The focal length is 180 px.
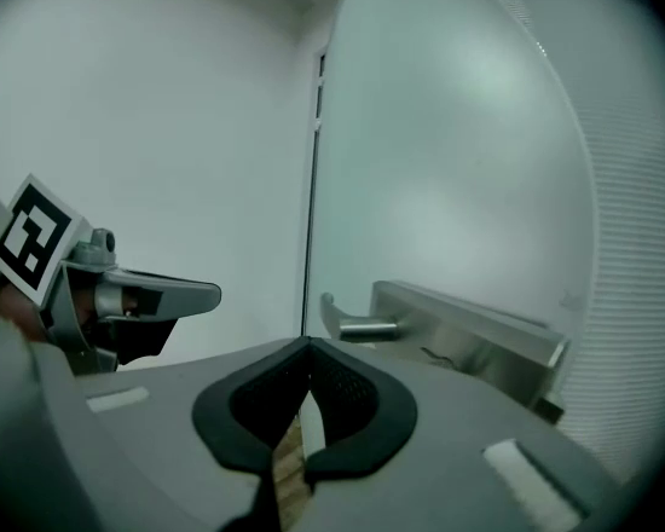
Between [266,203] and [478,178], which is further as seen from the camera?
[266,203]

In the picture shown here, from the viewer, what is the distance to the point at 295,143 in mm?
809

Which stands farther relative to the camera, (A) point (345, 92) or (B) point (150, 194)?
(A) point (345, 92)

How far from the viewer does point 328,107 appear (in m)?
0.766

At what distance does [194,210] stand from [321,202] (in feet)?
1.896

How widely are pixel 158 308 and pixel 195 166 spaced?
0.844 m

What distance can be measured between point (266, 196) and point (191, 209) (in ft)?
1.136

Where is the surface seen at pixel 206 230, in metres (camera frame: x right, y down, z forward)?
(-0.546, -0.150, 0.673)

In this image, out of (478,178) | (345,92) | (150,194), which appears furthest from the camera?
(345,92)

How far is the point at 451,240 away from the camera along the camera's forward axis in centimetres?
42.9

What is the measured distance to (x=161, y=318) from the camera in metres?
0.102

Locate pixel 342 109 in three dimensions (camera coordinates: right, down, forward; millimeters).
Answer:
(67, -750, 707)

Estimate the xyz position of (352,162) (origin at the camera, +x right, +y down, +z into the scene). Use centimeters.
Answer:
(8.8, -42.0, 68.0)

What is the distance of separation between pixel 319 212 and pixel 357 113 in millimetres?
482

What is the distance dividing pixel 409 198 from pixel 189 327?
1028mm

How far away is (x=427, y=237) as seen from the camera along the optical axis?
47.7 cm

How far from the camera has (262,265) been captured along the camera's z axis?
2.677ft

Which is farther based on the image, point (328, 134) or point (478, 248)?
point (328, 134)

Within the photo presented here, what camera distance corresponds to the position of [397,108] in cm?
50.1

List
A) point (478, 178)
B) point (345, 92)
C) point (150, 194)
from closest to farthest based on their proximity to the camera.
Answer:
point (478, 178)
point (150, 194)
point (345, 92)

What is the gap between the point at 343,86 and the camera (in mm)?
690

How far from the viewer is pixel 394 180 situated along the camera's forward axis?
54.3 cm

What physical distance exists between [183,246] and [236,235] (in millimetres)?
244
